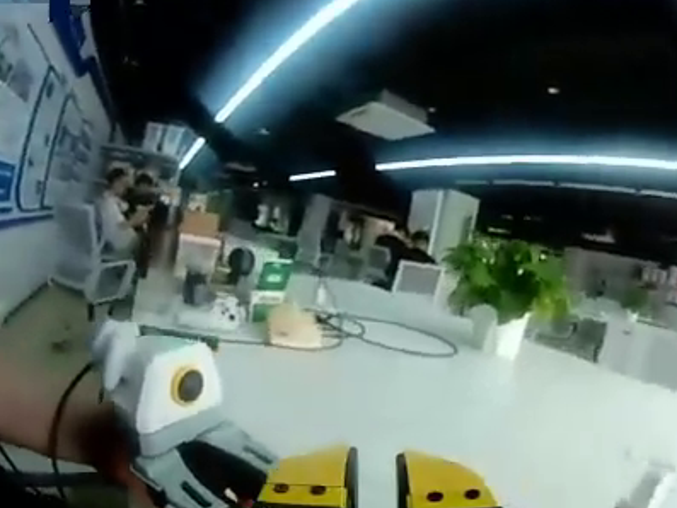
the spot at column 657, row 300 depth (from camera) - 11.5 ft
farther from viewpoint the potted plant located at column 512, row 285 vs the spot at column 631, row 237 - the spot at column 631, row 237
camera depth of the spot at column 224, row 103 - 14.1 ft
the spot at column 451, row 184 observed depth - 17.6 ft
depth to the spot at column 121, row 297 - 7.1 ft
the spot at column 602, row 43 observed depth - 5.6 ft
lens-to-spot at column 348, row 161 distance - 18.1 ft
